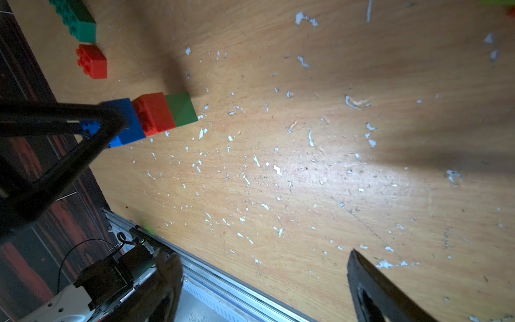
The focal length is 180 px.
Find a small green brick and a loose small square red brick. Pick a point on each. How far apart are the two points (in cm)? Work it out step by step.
Small green brick: at (181, 109), depth ~ 19.4 cm
Loose small square red brick: at (93, 61), depth ~ 25.8 cm
Offset in the image plane ~ 17.6 cm
Depth offset = 25.8 - 19.4 = 6.4 cm
Straight-line distance = sqrt(offset in the image plane**2 + depth offset**2) = sqrt(17.6**2 + 6.4**2) = 18.7 cm
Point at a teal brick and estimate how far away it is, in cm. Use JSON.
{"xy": [77, 19], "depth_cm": 24.0}
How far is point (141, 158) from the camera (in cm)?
33.0
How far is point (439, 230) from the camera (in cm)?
12.2
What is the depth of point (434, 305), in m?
0.142
